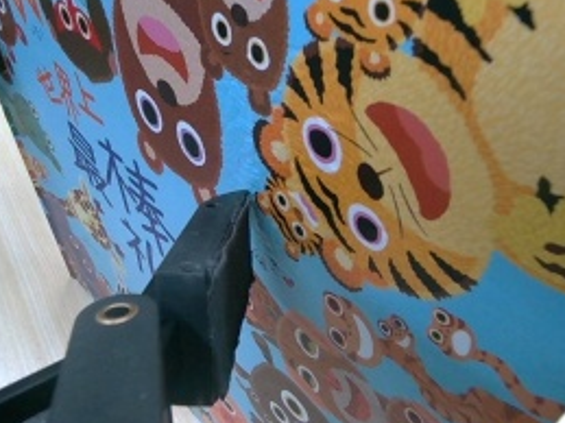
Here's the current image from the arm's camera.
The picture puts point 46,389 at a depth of 70 millimeters.
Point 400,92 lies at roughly 62 millimeters from the camera.
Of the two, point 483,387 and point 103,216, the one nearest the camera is point 483,387.
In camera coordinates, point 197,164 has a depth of 117 millimeters.
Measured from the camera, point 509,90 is 51 millimeters away.
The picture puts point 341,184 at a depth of 79 millimeters.
